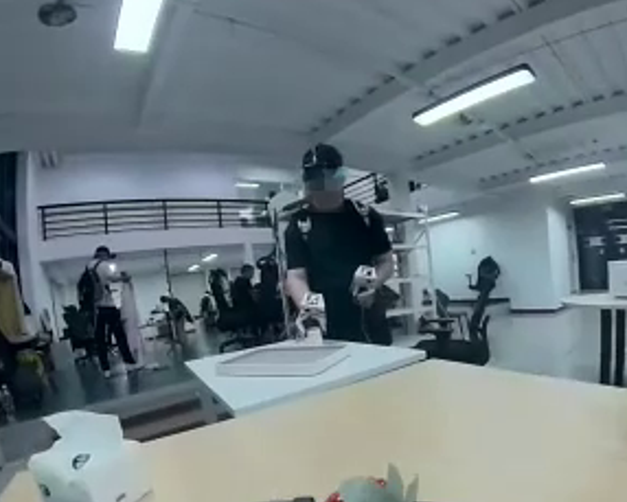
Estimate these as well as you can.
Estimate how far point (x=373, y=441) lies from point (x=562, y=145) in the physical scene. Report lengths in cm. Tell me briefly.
The direct distance between point (x=562, y=145) and point (x=373, y=441) works out to 515.8 cm.

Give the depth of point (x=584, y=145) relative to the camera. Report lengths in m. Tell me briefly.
In this image, the depth of point (x=584, y=145) is roughly 3.794 m.

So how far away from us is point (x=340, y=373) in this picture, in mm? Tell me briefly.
The z-distance from the camera to point (x=340, y=373) is 794 mm.

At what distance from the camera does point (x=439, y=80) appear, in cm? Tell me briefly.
Point (x=439, y=80) is at a depth of 271.0 cm.

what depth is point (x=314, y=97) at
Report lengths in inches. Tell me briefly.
The distance between the lens and point (x=314, y=97) is 128.2 in.

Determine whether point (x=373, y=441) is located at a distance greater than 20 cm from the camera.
Yes

